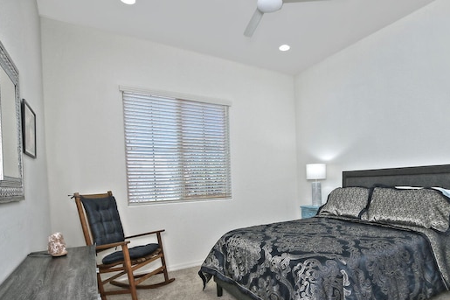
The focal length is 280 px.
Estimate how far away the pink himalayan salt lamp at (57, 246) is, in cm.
180.8
